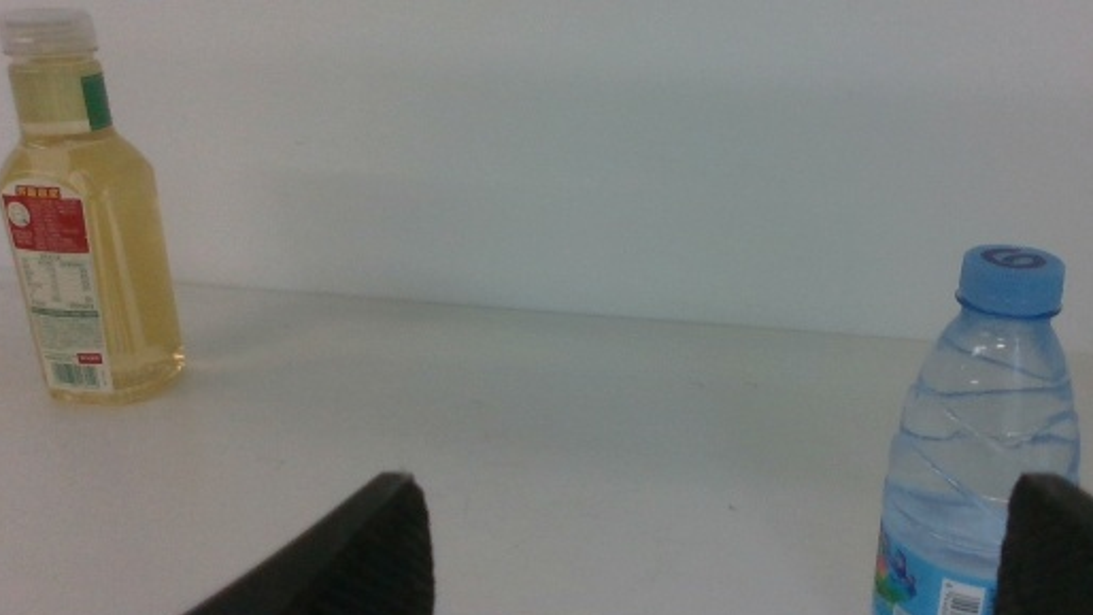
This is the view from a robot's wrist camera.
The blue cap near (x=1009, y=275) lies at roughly 30.4 centimeters from the camera.
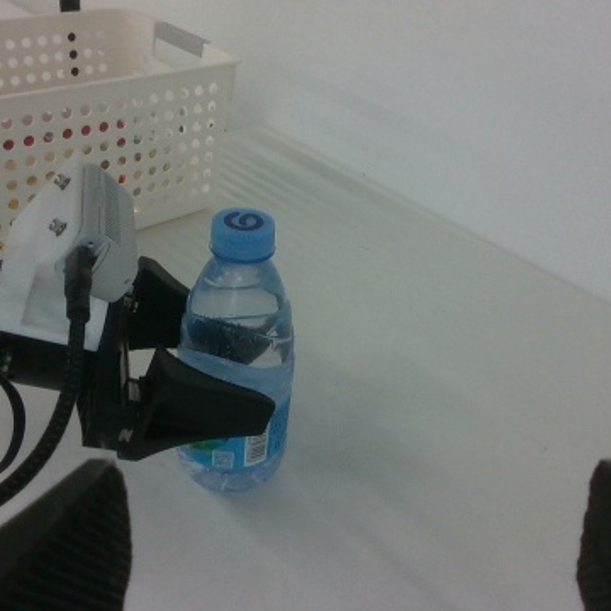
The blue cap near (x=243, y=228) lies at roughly 35.8 centimeters from the camera.
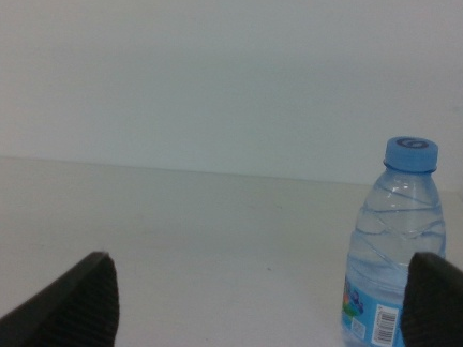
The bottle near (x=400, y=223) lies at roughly 31.2 centimeters from the camera.
